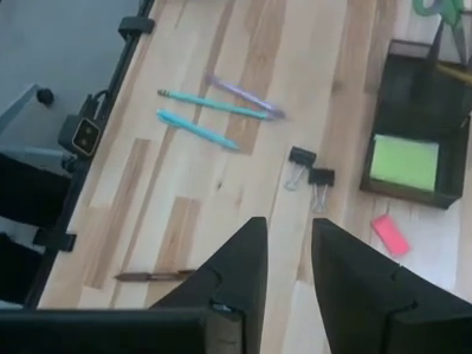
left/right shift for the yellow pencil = right: 22.6 cm
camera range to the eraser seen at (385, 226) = 45.7 cm
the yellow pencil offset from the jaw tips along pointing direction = 32.3 cm
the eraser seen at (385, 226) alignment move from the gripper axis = right: 14.8 cm, then down: 17.3 cm
